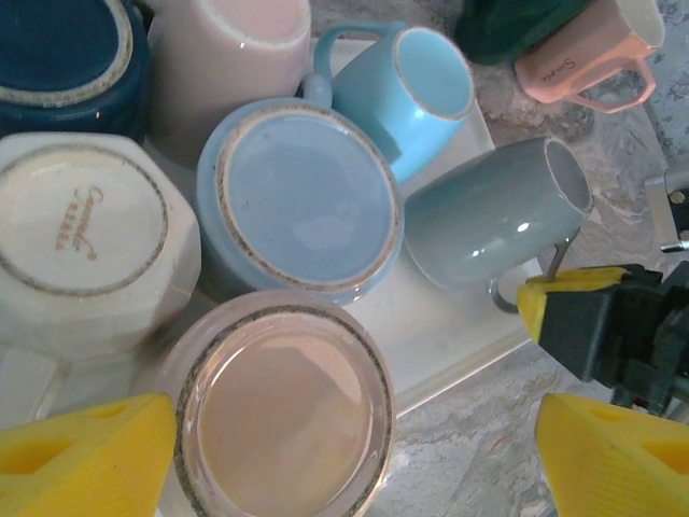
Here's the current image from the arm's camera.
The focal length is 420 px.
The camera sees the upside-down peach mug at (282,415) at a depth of 131 mm.
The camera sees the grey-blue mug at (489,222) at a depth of 244 mm.
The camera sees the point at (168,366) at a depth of 124 mm.
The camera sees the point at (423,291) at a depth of 318 mm.
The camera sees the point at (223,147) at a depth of 176 mm.
